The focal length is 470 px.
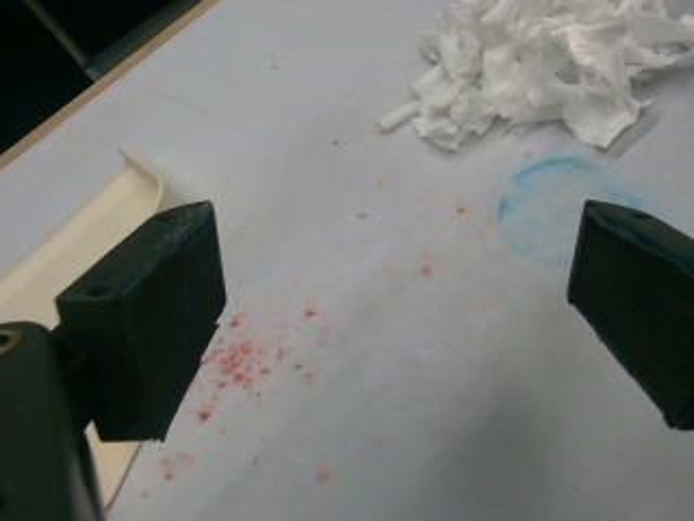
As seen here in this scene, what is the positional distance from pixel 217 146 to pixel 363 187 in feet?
0.370

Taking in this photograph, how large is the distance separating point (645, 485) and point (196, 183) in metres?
0.239

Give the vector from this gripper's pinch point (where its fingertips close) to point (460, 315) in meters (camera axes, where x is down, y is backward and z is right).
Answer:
(0.023, -0.046, 0.027)

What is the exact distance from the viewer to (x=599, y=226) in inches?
3.68

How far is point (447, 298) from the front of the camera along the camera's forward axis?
0.159 m

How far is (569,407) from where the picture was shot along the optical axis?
12.4 centimetres

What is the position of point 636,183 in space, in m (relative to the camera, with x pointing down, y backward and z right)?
(-0.027, -0.156, 0.100)

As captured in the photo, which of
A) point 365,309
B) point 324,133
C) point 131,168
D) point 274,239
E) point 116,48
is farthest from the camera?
point 116,48

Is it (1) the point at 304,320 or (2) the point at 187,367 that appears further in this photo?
(1) the point at 304,320

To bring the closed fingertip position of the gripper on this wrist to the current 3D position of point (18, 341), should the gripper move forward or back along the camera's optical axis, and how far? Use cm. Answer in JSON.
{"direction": "back", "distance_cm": 3.6}

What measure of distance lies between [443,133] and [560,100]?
49 mm

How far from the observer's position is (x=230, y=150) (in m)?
0.269

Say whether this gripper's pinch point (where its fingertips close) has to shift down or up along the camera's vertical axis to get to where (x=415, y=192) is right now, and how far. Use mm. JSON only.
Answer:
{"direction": "up", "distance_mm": 24}

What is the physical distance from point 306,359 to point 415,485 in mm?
57

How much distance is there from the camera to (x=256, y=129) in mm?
272

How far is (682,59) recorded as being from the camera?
0.576ft

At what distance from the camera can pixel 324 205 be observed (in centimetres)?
21.1

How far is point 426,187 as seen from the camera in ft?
0.635

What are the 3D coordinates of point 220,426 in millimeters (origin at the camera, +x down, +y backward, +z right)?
(57, -164, -43)

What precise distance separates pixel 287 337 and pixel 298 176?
0.088 m

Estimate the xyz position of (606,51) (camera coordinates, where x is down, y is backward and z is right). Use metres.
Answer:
(-0.080, -0.172, 0.099)

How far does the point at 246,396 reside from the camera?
0.167 metres

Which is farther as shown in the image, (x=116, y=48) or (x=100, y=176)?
(x=116, y=48)

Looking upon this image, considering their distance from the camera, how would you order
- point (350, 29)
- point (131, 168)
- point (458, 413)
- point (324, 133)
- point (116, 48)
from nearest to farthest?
1. point (458, 413)
2. point (324, 133)
3. point (131, 168)
4. point (350, 29)
5. point (116, 48)

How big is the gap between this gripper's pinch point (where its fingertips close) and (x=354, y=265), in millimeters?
77

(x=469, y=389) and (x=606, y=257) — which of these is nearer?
(x=606, y=257)

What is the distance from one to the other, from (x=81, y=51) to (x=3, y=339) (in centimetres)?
174.2
